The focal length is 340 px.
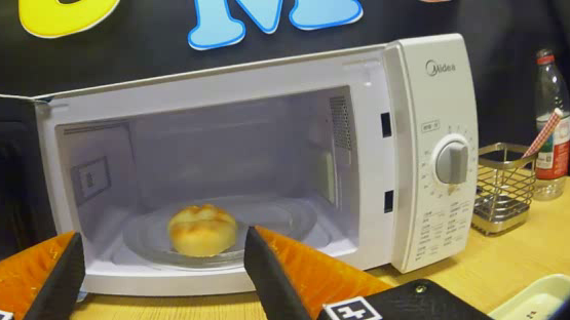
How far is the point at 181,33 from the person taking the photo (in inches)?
21.98

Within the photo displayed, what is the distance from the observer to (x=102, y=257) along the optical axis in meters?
0.278

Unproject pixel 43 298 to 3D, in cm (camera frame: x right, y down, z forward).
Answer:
(-7.0, 5.7, 8.0)

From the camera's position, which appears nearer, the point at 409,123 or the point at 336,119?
the point at 409,123

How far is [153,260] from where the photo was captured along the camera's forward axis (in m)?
0.283

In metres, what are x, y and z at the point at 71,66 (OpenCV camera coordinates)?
(-0.410, -0.206, 0.533)

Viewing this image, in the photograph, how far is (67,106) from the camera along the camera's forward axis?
8.66 inches

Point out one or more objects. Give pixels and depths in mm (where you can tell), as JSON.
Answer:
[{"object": "white tray", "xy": [535, 304]}, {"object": "bun", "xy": [202, 230], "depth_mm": 293}, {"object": "little wire basket", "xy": [502, 188]}, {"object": "clear bottle", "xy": [551, 88]}]

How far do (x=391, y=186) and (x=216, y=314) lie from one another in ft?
0.626

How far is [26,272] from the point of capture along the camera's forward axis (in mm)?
92

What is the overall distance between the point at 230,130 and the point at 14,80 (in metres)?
0.483

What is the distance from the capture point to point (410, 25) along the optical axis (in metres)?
0.591

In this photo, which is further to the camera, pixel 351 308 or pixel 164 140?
pixel 164 140

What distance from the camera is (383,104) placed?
27.1 centimetres

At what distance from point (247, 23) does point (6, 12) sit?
55.3 cm

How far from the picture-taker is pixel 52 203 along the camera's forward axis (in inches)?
8.98

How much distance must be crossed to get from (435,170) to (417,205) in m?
0.035

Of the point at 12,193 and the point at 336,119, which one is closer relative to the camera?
the point at 12,193
